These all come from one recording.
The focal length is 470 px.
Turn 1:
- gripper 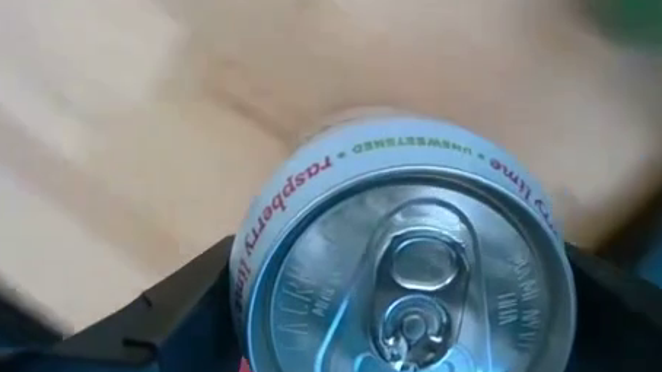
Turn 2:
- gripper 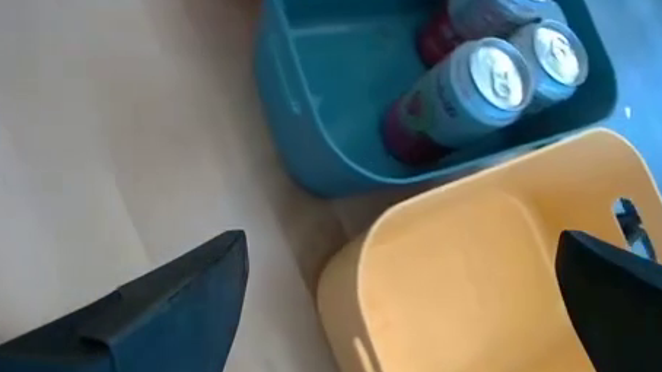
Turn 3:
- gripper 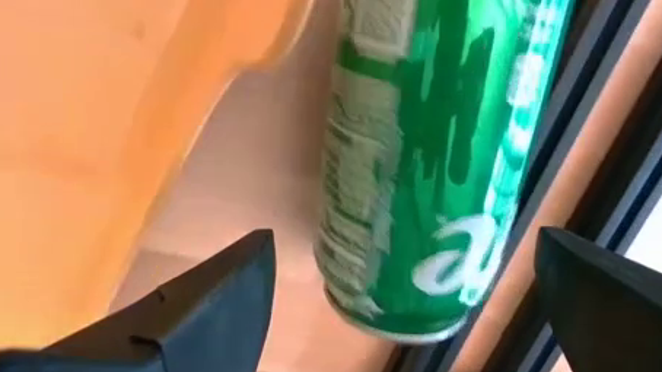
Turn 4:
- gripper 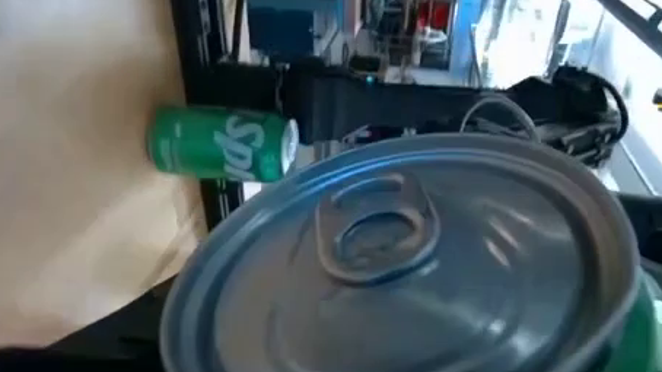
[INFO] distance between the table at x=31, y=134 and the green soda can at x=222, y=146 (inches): 5.7
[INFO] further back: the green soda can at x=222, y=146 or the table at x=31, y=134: green soda can
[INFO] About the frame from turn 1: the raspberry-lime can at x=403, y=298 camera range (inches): 3.1
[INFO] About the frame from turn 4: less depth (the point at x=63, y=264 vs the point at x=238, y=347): point at x=238, y=347
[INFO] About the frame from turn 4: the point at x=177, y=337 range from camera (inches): 2.5
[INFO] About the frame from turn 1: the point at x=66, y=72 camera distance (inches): 9.6
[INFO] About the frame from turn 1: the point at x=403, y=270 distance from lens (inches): 3.1
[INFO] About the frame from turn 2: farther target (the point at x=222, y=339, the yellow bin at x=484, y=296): yellow bin at x=484, y=296
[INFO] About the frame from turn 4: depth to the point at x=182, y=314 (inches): 2.7
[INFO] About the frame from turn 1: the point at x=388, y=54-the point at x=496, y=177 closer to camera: point at x=496, y=177
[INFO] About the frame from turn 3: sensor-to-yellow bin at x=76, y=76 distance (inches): 6.2
